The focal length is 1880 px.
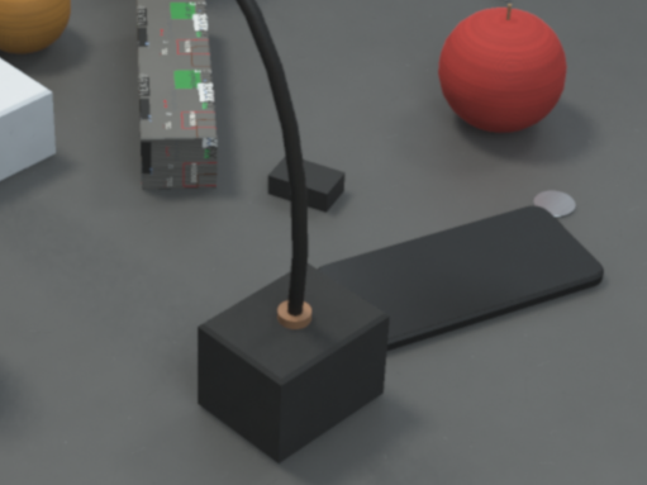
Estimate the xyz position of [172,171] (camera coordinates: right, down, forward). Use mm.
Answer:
(-88, -41, 1092)

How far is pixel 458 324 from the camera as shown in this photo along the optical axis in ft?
3.301

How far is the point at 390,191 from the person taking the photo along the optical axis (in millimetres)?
1106

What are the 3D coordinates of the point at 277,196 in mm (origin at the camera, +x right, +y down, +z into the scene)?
(-27, -27, 1098)

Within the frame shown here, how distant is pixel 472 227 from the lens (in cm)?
106.9

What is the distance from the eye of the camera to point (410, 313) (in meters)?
1.006

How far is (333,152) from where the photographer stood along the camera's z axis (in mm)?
1136

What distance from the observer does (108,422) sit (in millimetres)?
943

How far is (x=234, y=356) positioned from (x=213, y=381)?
0.031 metres

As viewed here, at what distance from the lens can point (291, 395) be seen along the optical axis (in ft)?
2.955

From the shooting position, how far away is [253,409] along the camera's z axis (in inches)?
36.08

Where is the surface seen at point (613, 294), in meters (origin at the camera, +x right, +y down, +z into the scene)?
(0.160, 0.029, 1.039)

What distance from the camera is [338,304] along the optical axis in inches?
36.84
